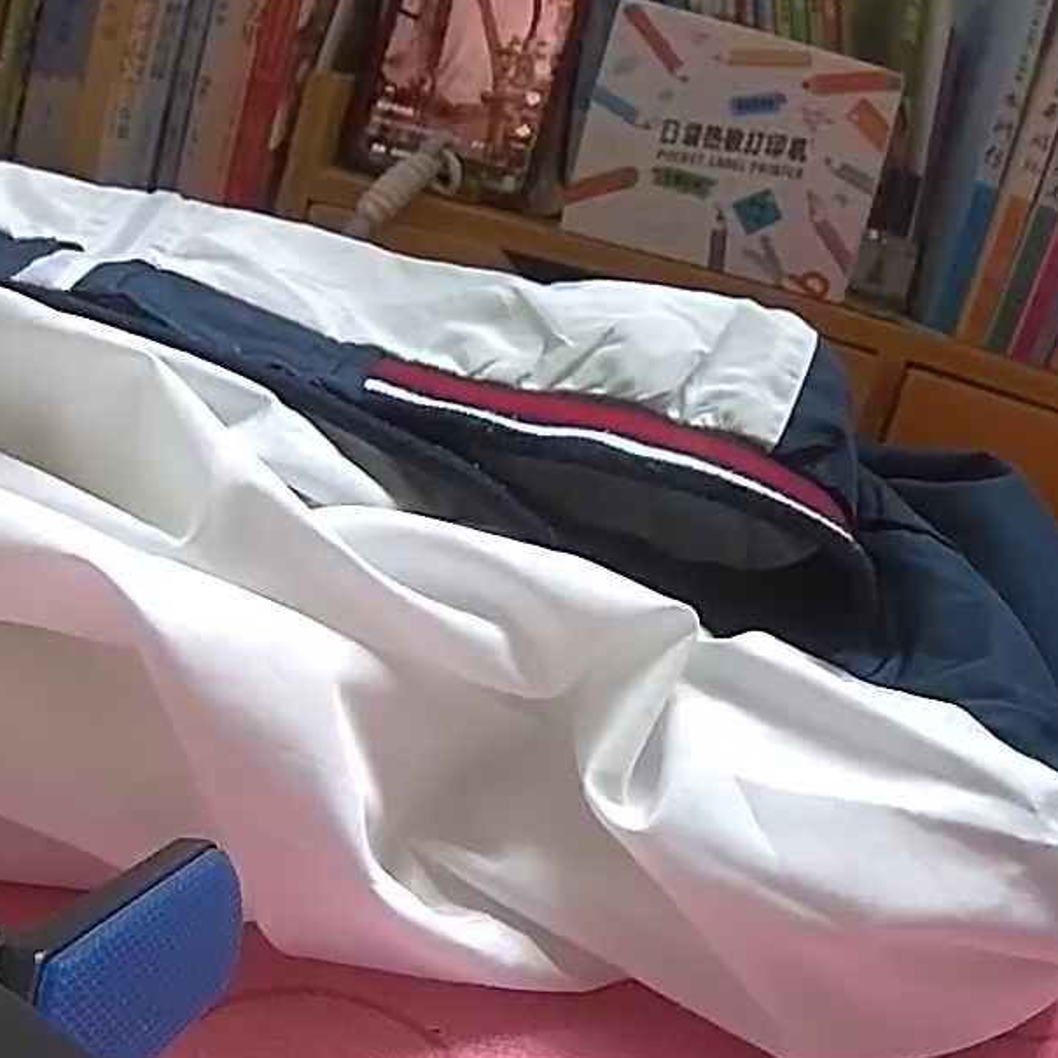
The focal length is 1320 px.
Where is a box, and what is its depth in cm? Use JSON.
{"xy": [726, 149], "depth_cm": 48.1}
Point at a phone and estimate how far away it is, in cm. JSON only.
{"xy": [483, 30], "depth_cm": 49.5}
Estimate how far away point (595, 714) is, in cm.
23.0
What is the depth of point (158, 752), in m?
0.186
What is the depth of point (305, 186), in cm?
47.7
